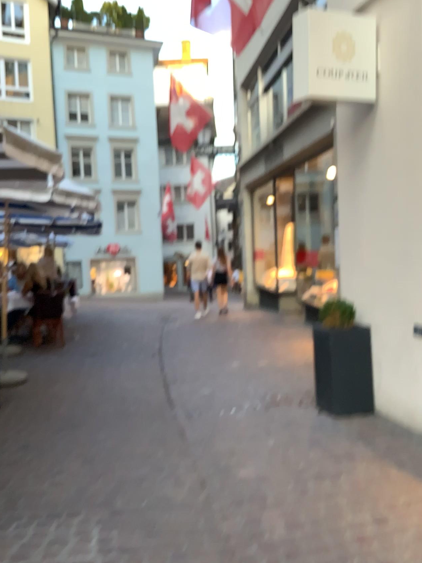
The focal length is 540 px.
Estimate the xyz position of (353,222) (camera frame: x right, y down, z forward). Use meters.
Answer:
(1.20, -0.50, 4.53)

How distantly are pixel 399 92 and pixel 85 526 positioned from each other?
10.9ft

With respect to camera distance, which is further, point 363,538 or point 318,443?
point 318,443

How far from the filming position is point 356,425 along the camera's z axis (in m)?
3.99

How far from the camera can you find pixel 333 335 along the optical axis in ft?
14.1

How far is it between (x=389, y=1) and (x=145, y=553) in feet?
12.7

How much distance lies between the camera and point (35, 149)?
3.03m

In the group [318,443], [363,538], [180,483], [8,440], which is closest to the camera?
[363,538]

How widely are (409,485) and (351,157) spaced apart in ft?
8.70

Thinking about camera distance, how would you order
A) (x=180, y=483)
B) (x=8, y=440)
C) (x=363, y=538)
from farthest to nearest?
(x=8, y=440) → (x=180, y=483) → (x=363, y=538)

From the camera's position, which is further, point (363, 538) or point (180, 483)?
point (180, 483)

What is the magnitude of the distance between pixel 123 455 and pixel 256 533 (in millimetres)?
1284

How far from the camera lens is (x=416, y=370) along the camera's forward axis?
3722 mm

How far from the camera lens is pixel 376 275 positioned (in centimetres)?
423

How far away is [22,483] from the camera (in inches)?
126

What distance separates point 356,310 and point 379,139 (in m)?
1.45

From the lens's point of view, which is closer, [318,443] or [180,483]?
[180,483]

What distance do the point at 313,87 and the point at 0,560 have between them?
3404mm

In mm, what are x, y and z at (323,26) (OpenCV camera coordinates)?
(794, -1791, 3778)

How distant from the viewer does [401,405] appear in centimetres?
394

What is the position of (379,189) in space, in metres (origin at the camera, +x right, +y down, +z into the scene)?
(1.28, -0.70, 4.09)

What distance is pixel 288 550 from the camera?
2.44 metres

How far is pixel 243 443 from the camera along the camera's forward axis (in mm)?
3775
